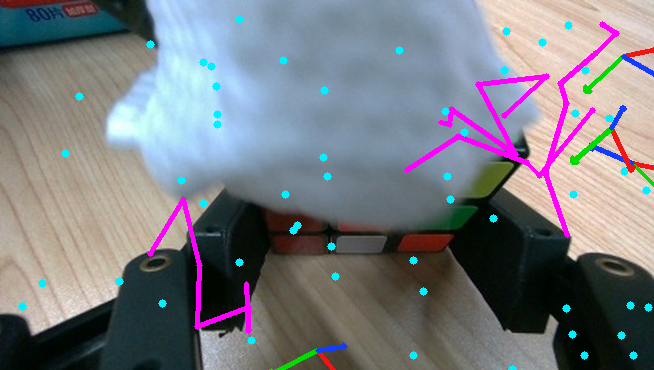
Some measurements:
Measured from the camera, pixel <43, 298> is 101 mm away.
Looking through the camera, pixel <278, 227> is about 83 mm away.
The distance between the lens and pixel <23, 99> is 146 mm.
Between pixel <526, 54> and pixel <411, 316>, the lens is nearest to pixel <411, 316>.
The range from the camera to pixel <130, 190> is 122 mm.
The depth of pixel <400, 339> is 95 mm.
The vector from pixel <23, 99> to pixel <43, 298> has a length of 97 mm.
